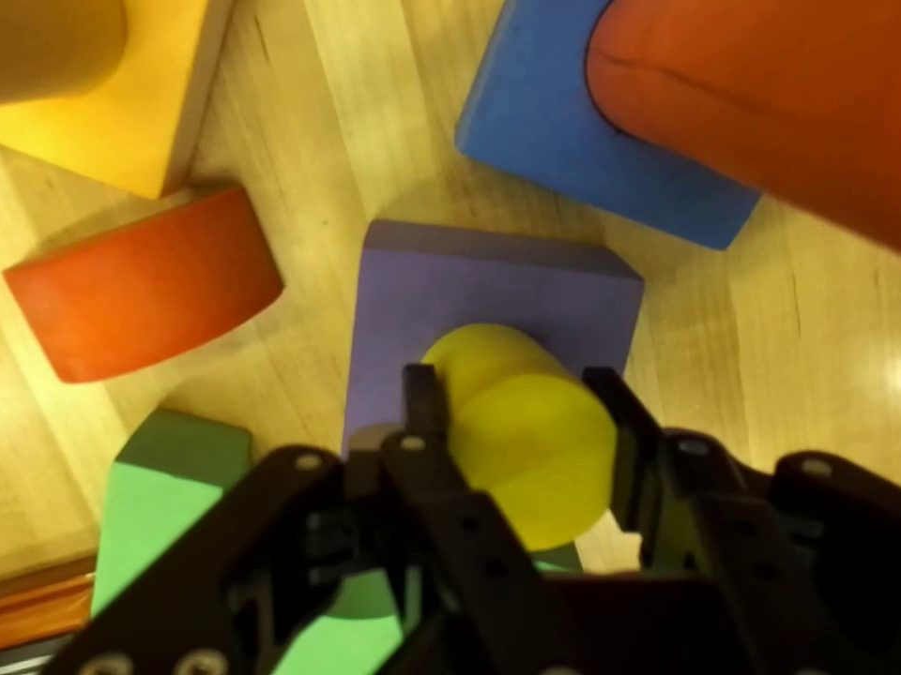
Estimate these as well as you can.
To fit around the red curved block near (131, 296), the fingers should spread 4 centimetres.
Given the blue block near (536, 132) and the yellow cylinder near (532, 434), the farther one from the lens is the blue block.
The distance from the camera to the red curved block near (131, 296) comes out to 19 centimetres.
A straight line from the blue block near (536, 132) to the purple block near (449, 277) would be 4 centimetres long.
